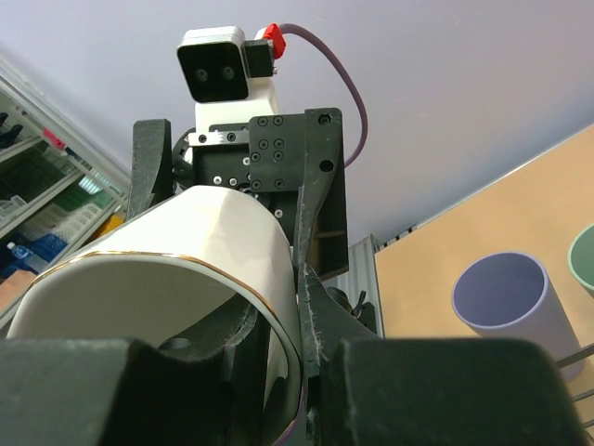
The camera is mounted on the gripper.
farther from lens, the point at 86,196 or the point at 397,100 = The point at 86,196
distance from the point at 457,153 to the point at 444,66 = 16 cm
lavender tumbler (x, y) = 506,302
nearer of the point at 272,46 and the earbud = Not in this picture
